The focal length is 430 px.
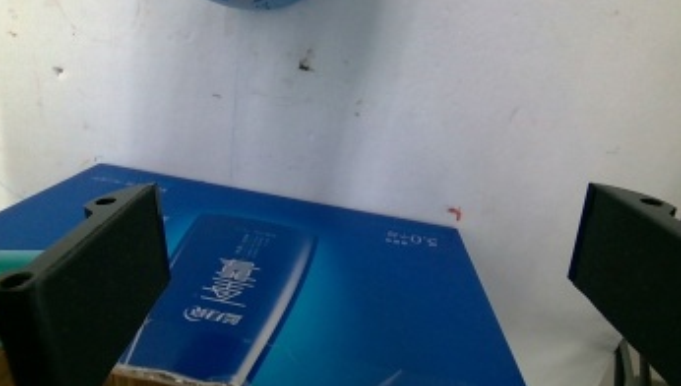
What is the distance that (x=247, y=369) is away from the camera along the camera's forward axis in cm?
14.5

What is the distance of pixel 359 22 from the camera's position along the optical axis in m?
0.245

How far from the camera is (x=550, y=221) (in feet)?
0.934

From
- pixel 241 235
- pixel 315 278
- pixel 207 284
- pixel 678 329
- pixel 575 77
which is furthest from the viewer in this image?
pixel 575 77

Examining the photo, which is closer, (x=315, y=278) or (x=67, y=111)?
(x=315, y=278)

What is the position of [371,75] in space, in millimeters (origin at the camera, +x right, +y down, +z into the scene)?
(18, -70, 255)

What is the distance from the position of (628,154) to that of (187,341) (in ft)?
0.889

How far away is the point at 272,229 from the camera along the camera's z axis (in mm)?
239

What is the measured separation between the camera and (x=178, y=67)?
0.846ft

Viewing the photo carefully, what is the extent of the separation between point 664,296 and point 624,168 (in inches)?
9.11

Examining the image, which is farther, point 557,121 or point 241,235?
point 557,121

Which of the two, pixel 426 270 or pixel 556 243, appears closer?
pixel 426 270

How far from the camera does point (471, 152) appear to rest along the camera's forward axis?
270 millimetres

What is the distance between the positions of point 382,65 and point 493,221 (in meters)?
0.126

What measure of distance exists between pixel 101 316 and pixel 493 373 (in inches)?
5.76

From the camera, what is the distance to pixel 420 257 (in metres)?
0.240

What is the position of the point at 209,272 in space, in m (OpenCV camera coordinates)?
(-0.059, 0.036, 0.190)

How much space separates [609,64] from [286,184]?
0.675 feet

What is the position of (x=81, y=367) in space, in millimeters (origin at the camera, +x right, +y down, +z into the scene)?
(-40, 27, 65)

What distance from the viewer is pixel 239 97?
263 millimetres

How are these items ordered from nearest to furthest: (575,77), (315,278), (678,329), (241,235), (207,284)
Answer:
(678,329)
(207,284)
(315,278)
(241,235)
(575,77)

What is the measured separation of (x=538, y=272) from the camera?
0.982 feet

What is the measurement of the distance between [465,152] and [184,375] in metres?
0.204
